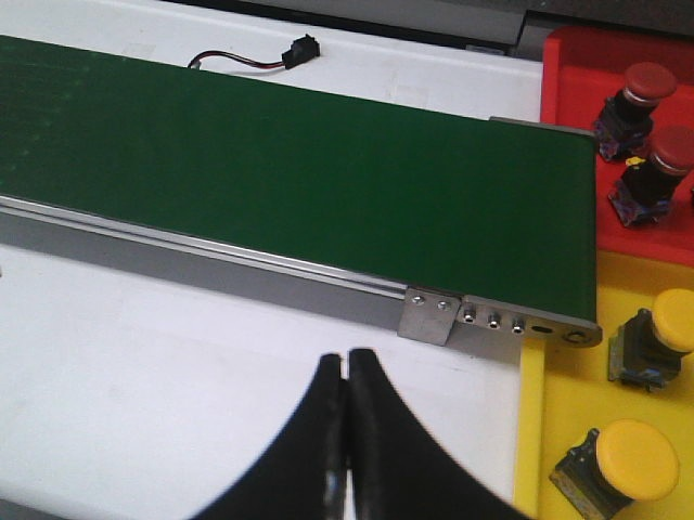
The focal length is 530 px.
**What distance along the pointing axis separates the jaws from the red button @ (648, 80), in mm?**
Estimated 326 millimetres.

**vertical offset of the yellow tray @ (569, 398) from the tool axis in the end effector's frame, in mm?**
For the arm to point straight at the yellow tray @ (569, 398), its up/down shift in the gripper's own frame is 144 millimetres down.

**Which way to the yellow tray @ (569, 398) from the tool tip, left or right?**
Right, no doubt.

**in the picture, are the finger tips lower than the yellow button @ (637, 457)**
No.

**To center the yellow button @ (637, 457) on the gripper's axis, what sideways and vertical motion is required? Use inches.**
To center the yellow button @ (637, 457) on the tool axis, the gripper moves 5.4 inches right and 4.5 inches down.

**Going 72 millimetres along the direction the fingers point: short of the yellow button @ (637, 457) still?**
yes

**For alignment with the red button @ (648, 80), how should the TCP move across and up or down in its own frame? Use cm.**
In the end effector's frame, pointing the fingers straight at the red button @ (648, 80) calls for a shift of 22.3 centimetres right and 4.6 centimetres up.

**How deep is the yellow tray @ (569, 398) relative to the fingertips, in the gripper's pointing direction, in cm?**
19.6 centimetres from the fingertips.

